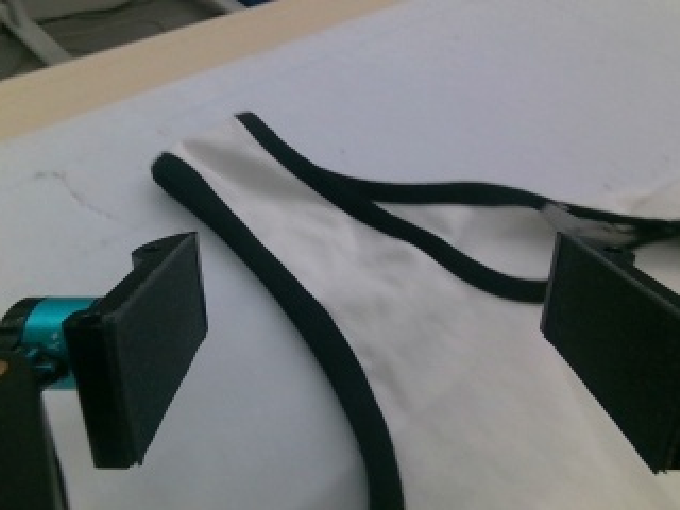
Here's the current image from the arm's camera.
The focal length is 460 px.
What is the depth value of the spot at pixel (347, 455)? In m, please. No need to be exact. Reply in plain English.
The spot at pixel (347, 455) lies at roughly 0.13 m from the camera.
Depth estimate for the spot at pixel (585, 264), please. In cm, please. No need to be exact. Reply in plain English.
The z-distance from the camera to the spot at pixel (585, 264) is 9 cm.
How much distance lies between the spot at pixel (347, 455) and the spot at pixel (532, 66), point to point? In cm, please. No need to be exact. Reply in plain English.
The spot at pixel (347, 455) and the spot at pixel (532, 66) are 26 cm apart.
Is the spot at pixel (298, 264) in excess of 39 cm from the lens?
No
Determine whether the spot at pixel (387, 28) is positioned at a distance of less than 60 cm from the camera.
Yes
